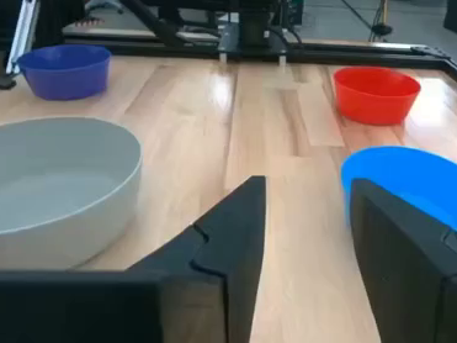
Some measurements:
- the red bowl @ (371, 109) range from camera: 20.3 inches
- lateral correction for the red bowl @ (371, 109): right
- tool tip to the blue bowl @ (436, 186) along axis: 9.0 inches
